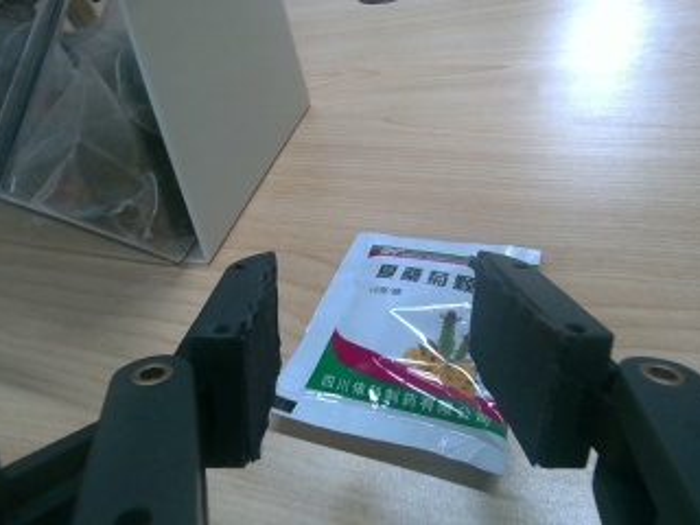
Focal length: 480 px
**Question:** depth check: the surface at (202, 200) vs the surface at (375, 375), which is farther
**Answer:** The surface at (202, 200).

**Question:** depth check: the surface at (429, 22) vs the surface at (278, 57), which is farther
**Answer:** The surface at (429, 22).

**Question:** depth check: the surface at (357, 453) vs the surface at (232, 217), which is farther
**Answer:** The surface at (232, 217).

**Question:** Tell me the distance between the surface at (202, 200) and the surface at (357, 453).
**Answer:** 116 millimeters.

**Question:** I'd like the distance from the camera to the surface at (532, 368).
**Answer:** 75 millimeters.

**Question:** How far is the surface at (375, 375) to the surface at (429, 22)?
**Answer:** 267 millimeters.

